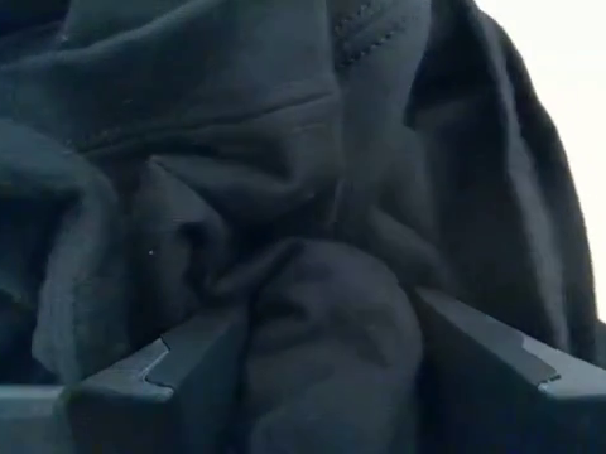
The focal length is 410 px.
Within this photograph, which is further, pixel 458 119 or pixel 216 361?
pixel 458 119

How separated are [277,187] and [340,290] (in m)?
0.026

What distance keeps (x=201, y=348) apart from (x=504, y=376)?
5.0 cm

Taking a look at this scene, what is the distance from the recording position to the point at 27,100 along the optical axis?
84 millimetres

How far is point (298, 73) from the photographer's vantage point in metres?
0.085

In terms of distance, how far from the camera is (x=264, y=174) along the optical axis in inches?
3.45

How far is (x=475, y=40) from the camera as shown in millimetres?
101

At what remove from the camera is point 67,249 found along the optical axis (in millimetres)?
81

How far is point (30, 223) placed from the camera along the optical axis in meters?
0.085

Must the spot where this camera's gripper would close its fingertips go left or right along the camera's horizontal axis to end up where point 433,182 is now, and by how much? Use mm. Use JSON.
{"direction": "right", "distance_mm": 25}

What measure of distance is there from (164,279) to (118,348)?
1.7cm

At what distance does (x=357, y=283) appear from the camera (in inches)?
3.42

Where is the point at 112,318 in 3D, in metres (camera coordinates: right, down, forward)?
(-0.038, 0.019, 0.082)

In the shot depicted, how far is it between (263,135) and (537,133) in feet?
0.243

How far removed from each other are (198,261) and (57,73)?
0.048 meters

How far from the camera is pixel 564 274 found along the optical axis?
0.107 meters

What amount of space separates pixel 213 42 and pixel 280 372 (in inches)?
2.68

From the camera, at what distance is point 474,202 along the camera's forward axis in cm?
10.4

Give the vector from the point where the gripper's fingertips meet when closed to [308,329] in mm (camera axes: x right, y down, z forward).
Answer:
(-7, 1, -25)

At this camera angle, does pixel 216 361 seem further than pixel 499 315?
No

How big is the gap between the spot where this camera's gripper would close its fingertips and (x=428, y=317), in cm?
2.8

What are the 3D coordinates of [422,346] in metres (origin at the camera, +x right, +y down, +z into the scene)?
(0.026, 0.026, 0.088)

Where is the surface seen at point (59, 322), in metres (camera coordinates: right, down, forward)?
(-0.047, 0.019, 0.078)
